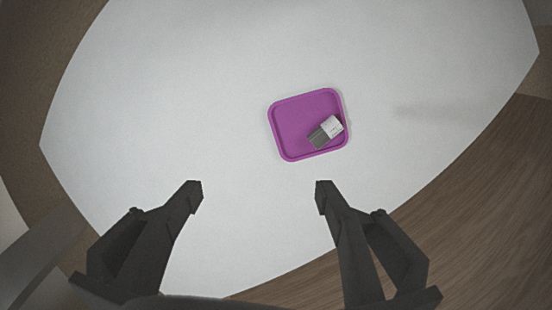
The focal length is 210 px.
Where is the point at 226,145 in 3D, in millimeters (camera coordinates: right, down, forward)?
(-96, -19, 402)

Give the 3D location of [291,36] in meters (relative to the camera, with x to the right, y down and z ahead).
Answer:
(0.027, -0.212, 0.336)

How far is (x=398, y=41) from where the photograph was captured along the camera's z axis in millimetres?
327

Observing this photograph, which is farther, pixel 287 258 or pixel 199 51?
pixel 287 258

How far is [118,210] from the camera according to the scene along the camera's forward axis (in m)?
0.468

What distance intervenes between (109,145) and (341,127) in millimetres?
527

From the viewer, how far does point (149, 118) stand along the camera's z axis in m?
0.386

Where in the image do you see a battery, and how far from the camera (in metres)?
[325, 132], 0.354 metres

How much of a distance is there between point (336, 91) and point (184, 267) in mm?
610

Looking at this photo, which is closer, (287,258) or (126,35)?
(126,35)

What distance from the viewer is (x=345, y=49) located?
13.37 inches

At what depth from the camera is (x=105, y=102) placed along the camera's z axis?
1.226ft

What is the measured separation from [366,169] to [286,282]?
2.008ft

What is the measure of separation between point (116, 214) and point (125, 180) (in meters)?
0.145

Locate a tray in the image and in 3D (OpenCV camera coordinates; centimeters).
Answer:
(304, 120), at (5.1, -6.4, 38.1)

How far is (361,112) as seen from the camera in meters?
0.376

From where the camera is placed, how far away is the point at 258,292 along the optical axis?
789 millimetres

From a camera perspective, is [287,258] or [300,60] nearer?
[300,60]

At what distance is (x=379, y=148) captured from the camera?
39.7 centimetres
